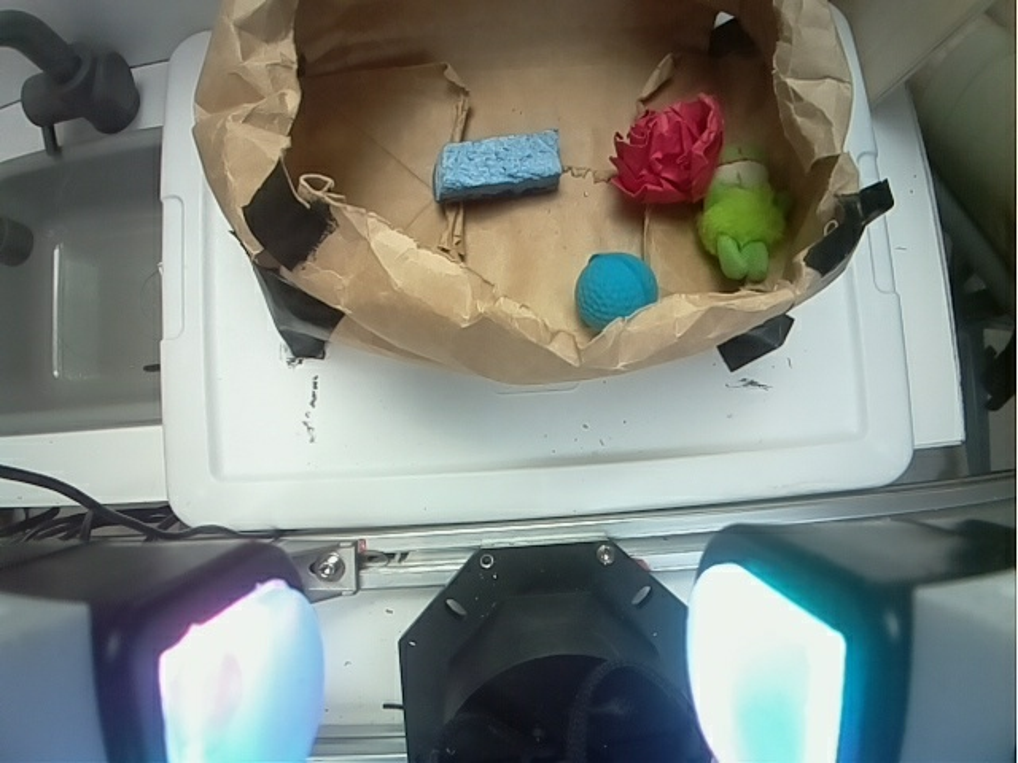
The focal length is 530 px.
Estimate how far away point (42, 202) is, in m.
0.31
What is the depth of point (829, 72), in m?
0.19
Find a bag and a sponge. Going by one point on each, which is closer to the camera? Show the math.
Bag: pixel (446, 312), depth ≈ 16.5 cm
Sponge: pixel (500, 167), depth ≈ 26.7 cm
Comparison: 16.5 < 26.7
Closer to the camera: bag
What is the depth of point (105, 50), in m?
0.30
